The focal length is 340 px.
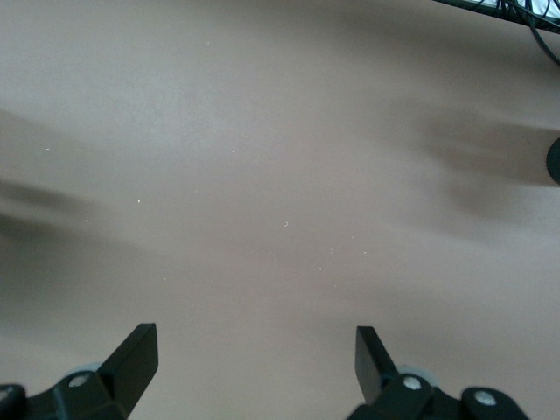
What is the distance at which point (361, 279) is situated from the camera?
0.611 meters

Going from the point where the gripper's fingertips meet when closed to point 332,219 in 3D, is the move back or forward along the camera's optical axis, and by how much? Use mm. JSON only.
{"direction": "forward", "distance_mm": 441}

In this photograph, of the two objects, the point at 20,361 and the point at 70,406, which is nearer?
the point at 70,406

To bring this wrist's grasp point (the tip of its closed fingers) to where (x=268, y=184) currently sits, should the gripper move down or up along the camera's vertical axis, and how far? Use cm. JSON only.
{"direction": "up", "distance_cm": 10.8}

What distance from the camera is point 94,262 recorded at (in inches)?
24.59

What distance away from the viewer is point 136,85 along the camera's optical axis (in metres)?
0.598

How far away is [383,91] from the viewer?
1.921 ft

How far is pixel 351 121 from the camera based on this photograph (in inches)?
23.26

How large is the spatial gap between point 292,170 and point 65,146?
16.36 inches

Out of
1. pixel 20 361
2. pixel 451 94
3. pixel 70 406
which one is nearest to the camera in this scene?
pixel 70 406

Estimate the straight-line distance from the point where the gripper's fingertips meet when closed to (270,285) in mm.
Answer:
460

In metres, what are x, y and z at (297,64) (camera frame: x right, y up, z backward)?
(0.027, 0.256, -0.587)

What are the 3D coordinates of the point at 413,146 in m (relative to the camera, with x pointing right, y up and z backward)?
(0.230, 0.113, -0.591)

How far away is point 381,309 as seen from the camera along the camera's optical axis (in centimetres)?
61.4

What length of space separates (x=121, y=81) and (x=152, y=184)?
0.622 ft

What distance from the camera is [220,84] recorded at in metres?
0.593

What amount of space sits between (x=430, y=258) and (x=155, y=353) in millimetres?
556

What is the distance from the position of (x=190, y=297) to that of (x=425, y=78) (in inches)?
22.51

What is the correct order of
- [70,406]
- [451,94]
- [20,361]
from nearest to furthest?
1. [70,406]
2. [451,94]
3. [20,361]

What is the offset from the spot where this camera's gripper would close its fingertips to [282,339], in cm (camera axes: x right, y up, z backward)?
(1.1, -17.8, -46.1)

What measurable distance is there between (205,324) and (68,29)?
22.96 inches

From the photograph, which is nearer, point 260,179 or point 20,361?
point 260,179

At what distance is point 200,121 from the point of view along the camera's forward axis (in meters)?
0.599

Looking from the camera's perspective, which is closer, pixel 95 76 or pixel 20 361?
pixel 95 76

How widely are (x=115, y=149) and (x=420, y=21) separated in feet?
1.903

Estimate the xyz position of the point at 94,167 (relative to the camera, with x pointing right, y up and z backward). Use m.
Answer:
(-0.342, 0.080, -0.611)

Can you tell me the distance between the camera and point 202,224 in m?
0.613
